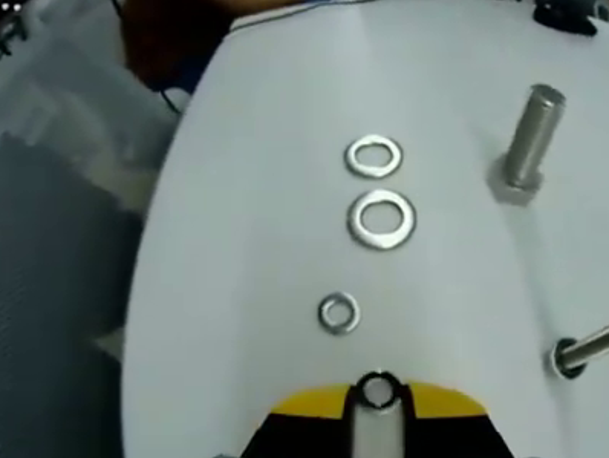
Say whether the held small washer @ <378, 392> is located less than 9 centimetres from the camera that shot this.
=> No
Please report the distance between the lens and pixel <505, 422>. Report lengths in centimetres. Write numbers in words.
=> Ten centimetres
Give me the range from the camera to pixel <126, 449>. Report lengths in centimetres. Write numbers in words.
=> Thirteen centimetres
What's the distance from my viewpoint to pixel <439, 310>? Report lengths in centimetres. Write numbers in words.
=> Thirteen centimetres
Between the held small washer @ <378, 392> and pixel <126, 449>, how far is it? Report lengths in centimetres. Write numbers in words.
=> Fourteen centimetres
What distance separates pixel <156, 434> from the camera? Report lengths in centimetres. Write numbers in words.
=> Thirteen centimetres
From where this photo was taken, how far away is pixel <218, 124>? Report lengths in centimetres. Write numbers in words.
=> Twenty-five centimetres
